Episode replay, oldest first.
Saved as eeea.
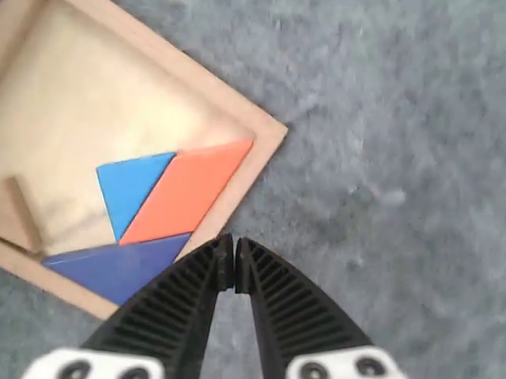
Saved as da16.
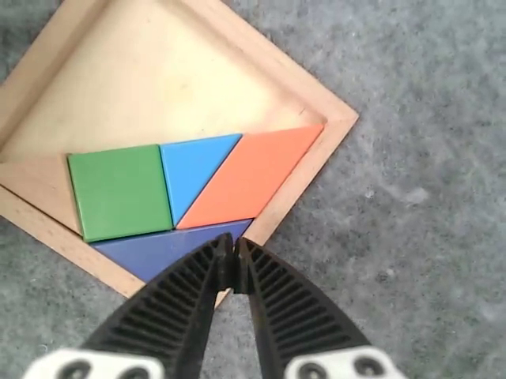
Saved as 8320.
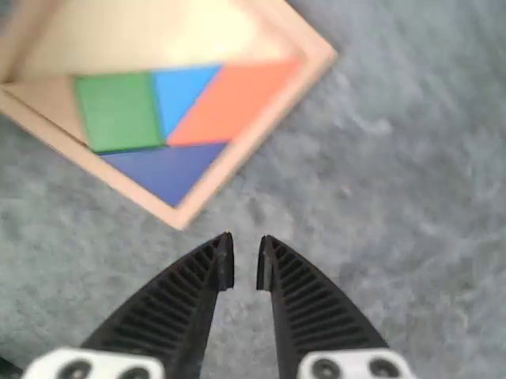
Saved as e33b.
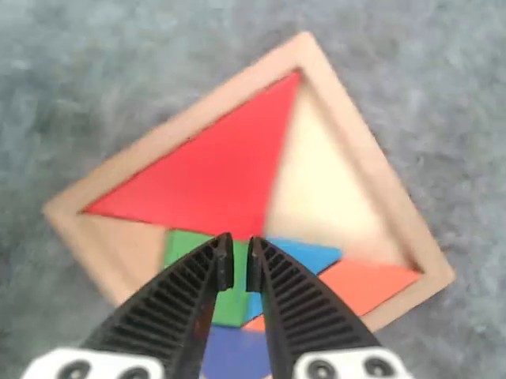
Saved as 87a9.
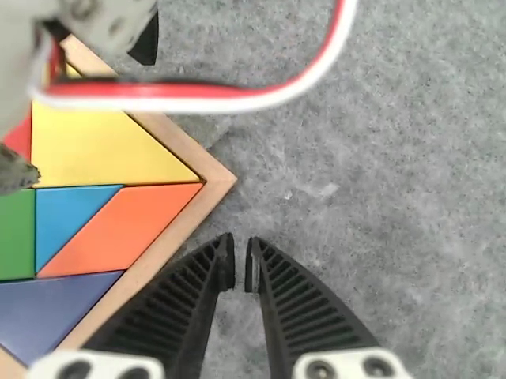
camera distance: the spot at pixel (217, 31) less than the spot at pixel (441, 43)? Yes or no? Yes
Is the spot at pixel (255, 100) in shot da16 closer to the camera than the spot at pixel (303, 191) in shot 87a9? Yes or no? Yes
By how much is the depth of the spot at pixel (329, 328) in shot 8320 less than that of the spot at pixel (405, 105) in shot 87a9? 12.3 centimetres
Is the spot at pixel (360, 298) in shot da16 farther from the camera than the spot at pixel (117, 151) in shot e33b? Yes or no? Yes
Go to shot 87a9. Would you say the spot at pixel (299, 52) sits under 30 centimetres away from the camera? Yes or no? Yes
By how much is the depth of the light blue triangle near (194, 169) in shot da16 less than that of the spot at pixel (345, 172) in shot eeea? 2.3 centimetres
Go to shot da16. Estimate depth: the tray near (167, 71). Approx. 15.3 centimetres
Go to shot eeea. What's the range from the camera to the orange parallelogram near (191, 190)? Approx. 15.9 centimetres
